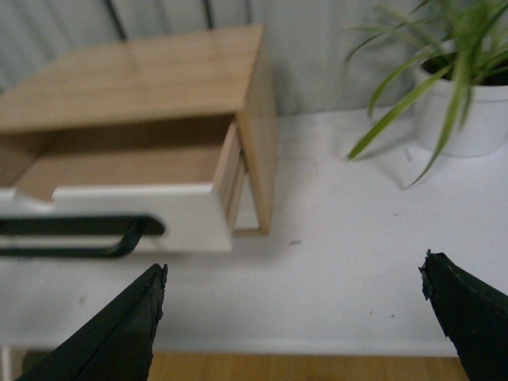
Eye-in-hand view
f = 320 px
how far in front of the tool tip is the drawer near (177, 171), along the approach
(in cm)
Around 26.4 centimetres.

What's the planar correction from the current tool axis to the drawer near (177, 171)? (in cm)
10.1 centimetres to the left; 9.5 centimetres down.

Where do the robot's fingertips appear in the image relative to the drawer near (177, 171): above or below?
Below.

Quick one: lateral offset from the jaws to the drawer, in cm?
10.1 centimetres to the left.

